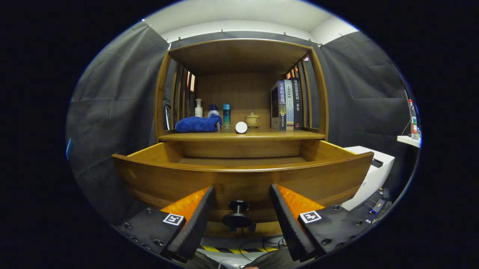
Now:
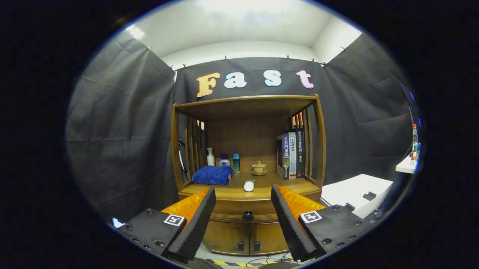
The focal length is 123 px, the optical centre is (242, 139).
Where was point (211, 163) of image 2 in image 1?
[199, 115]
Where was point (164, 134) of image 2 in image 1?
[153, 97]
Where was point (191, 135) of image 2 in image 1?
[180, 86]
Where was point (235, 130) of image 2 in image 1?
[227, 83]
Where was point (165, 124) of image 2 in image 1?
[155, 87]
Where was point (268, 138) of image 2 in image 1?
[261, 92]
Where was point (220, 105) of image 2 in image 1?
[212, 50]
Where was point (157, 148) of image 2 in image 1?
[145, 111]
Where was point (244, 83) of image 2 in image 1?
hidden
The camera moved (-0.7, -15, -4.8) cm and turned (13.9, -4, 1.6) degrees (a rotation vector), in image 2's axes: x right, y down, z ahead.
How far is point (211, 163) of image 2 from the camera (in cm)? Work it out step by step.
Same point in image 1: (199, 115)
Lens distortion: too large to triangulate
Estimated depth ≈ 76.4 cm
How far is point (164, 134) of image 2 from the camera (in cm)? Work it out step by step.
Same point in image 1: (153, 97)
Lens distortion: too large to triangulate
Estimated depth ≈ 105.8 cm
